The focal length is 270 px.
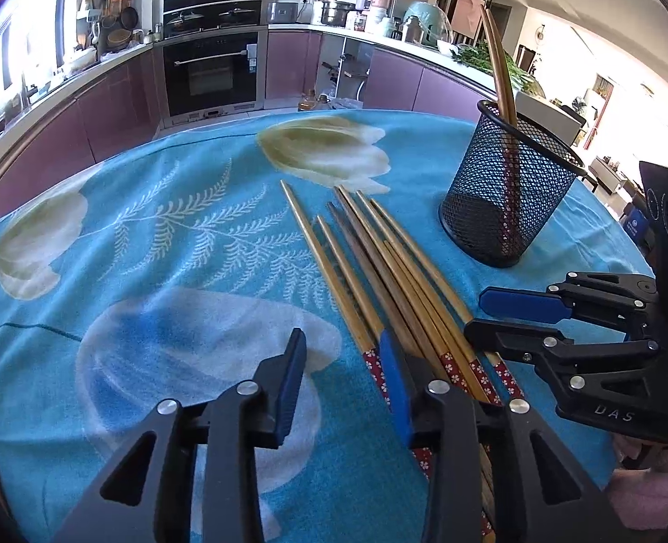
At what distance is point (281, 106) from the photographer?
2.030 metres

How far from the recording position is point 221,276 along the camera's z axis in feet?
0.464

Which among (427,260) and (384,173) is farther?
(384,173)

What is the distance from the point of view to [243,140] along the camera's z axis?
20.9 cm

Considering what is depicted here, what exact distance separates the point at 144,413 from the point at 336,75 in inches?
75.51

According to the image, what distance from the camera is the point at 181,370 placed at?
107 millimetres

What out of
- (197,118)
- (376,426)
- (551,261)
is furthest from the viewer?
(197,118)

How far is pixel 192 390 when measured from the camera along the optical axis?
0.103m

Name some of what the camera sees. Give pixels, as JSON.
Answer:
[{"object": "black mesh cup", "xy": [508, 193]}]

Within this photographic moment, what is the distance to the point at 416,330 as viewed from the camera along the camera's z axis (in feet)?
0.441

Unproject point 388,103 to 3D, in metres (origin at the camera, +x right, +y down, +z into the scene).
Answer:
(0.241, -0.754, 1.050)

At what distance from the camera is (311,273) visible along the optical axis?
15.1 cm

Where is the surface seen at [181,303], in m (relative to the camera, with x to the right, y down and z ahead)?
(-0.080, 0.017, 0.127)

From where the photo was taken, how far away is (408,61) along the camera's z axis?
32.22 inches

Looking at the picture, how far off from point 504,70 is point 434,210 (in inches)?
5.08

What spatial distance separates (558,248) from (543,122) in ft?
2.468

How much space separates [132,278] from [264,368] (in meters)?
0.106

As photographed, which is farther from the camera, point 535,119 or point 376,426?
point 535,119
